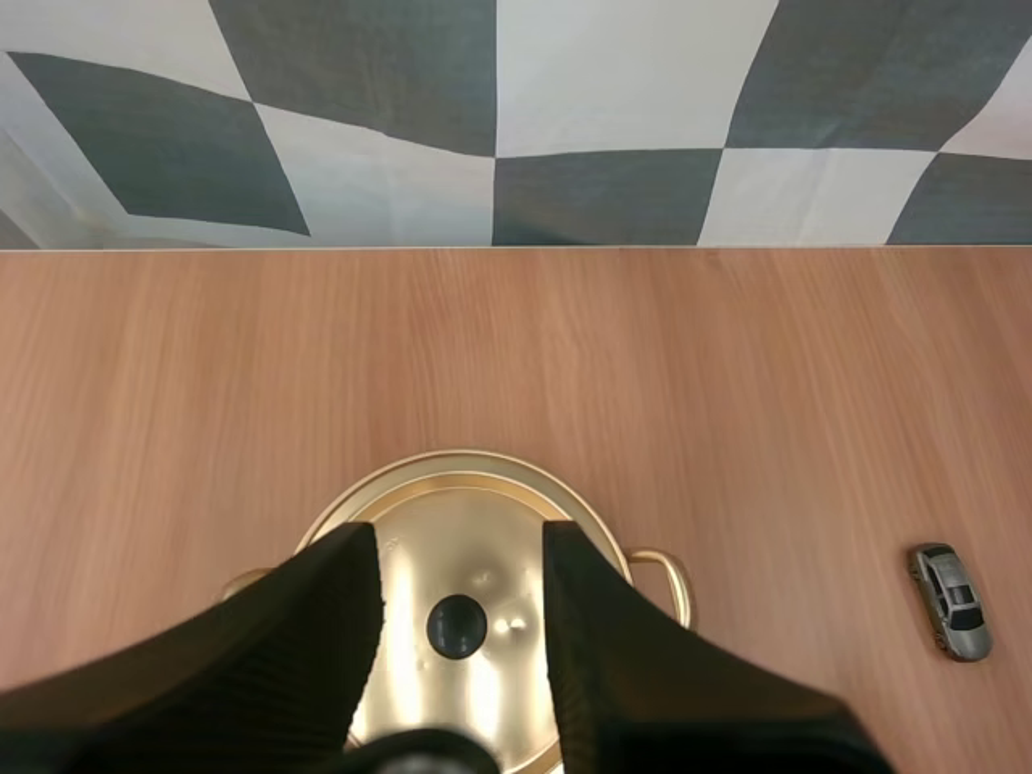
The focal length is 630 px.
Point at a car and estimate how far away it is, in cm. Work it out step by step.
Pixel: (950, 602)
Opposite edges: (927, 611), (975, 593)
Size in the image = √((975 − 927)² + (611 − 593)²) = 51 px
True size ≈ 2.9 cm
Distance from the camera = focal length × true size / size in the image = 630 × 2.9 / 51 = 35.8 cm
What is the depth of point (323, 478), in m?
0.387
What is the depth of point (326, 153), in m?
0.426
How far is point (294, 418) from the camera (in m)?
0.400
